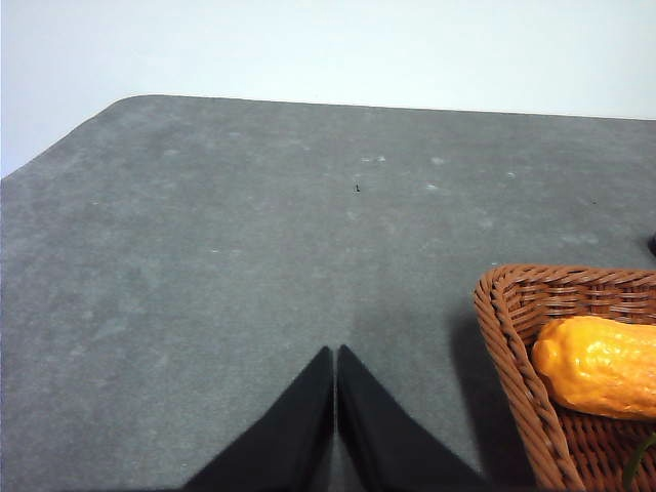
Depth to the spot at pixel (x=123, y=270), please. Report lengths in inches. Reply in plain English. I'd estimate 13.7 inches.
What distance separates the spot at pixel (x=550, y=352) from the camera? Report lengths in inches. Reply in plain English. Roughly 9.2 inches.
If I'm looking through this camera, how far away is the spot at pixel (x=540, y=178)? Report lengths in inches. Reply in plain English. Roughly 20.7 inches.
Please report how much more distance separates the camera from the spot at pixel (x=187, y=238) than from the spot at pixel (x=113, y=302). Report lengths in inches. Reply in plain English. Just about 2.8 inches.
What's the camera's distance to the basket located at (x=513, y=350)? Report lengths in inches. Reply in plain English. 8.7 inches.
